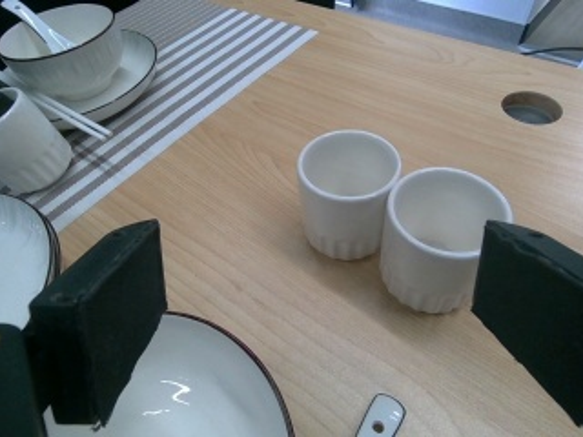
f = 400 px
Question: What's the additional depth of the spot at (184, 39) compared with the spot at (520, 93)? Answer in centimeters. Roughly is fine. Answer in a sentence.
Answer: The difference in camera distance, the spot at (184, 39) minus the spot at (520, 93), is 12 centimeters.

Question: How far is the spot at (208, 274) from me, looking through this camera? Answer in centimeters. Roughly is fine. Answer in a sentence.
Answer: The camera is separated from the spot at (208, 274) by 28 centimeters.

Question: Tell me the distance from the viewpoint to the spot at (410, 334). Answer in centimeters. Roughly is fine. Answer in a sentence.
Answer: Relative to the camera, the spot at (410, 334) sits at a depth of 24 centimeters.

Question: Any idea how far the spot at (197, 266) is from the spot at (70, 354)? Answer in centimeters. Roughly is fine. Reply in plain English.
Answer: Straight-line distance, the spot at (197, 266) to the spot at (70, 354): 22 centimeters.

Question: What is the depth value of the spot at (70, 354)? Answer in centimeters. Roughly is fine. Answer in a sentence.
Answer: From the viewpoint of this photo, the spot at (70, 354) is 6 centimeters away.

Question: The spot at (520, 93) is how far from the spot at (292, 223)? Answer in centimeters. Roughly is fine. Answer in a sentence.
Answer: Measured in 3D, the distance from the spot at (292, 223) to the spot at (520, 93) is 26 centimeters.

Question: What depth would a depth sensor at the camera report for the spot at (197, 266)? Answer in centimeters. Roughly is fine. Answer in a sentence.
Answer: The spot at (197, 266) sits 28 centimeters from the camera.

